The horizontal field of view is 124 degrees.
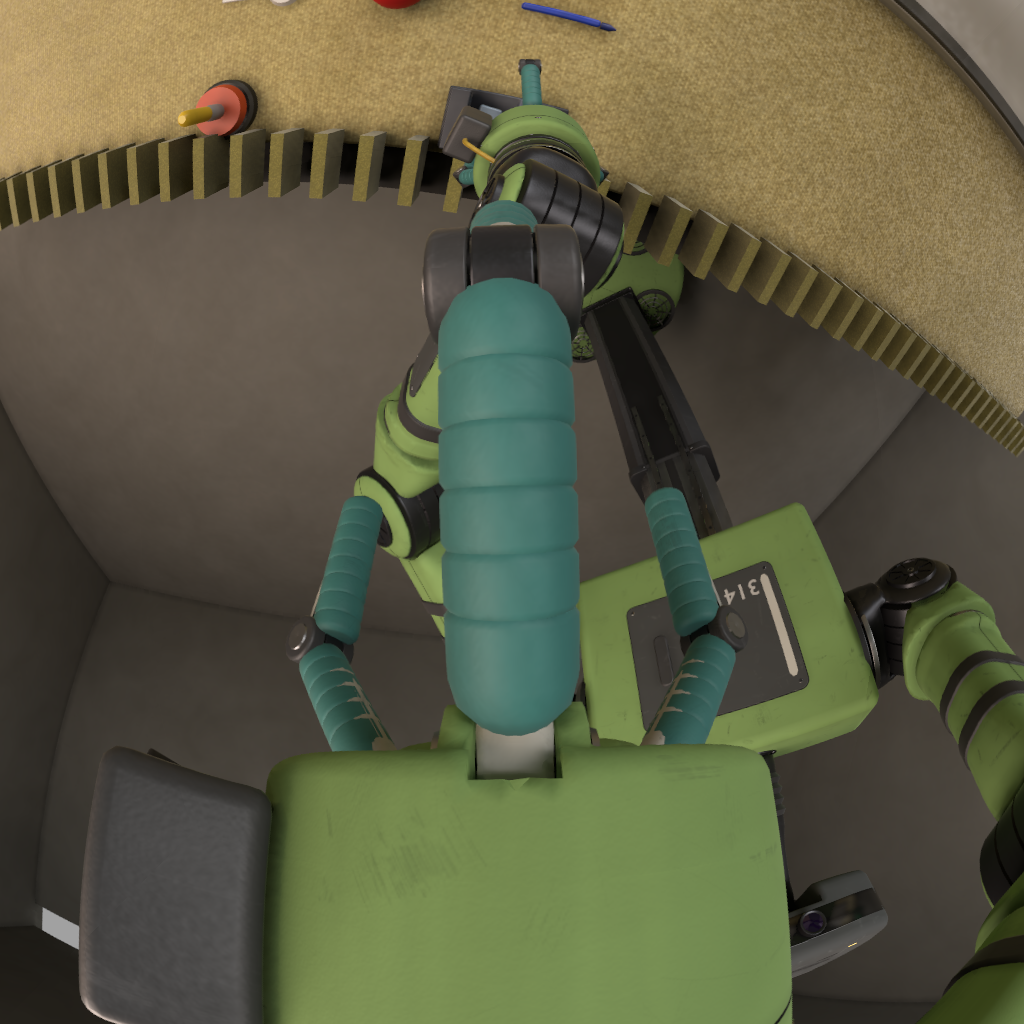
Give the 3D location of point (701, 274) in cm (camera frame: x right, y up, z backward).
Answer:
(24.1, 30.2, -51.5)

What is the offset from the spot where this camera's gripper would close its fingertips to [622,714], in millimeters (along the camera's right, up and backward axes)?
(105, -214, -279)

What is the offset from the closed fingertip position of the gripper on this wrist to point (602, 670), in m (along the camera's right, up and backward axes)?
(0.091, -0.181, -0.317)

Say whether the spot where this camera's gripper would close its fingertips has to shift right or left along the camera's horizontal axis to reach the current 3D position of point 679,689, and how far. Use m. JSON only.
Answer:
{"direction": "right", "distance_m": 0.040}

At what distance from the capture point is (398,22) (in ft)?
1.02

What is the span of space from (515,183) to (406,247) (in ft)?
4.32

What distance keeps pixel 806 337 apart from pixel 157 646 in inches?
163.77

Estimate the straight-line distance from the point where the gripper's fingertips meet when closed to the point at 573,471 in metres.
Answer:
0.09

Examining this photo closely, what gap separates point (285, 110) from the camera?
37.7 cm

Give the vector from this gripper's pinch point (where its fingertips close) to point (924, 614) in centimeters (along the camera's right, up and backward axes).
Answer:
(34.2, -10.7, -14.8)

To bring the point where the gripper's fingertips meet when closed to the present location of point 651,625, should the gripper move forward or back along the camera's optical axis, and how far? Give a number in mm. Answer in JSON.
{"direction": "forward", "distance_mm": 314}

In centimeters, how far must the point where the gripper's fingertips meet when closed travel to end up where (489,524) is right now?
9.3

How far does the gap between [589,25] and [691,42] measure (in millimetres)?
122

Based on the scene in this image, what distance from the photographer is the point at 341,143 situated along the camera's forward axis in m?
0.42

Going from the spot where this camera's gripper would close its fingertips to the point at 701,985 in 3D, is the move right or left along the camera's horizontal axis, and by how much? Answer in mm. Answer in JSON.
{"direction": "right", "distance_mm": 18}

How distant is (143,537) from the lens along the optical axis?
2332 millimetres

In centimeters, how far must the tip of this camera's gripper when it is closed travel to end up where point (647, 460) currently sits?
72.4

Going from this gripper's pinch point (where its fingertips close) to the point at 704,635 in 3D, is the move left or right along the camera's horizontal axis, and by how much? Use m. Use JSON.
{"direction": "right", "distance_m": 0.052}

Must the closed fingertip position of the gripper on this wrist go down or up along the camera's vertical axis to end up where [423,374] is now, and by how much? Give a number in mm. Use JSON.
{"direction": "up", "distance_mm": 64}

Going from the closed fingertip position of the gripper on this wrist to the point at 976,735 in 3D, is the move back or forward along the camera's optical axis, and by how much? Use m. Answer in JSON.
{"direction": "forward", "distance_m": 0.030}
